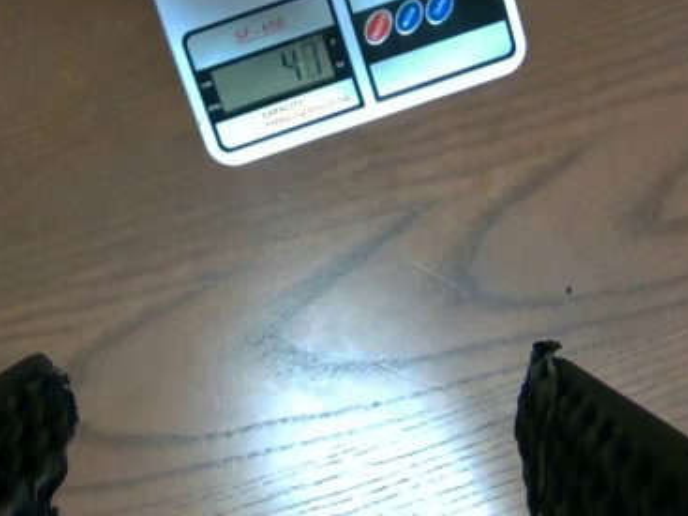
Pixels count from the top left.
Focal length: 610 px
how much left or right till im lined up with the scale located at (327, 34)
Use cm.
Right 1.3 centimetres
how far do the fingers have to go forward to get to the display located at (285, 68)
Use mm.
192 millimetres
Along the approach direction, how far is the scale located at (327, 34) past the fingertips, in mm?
198 millimetres
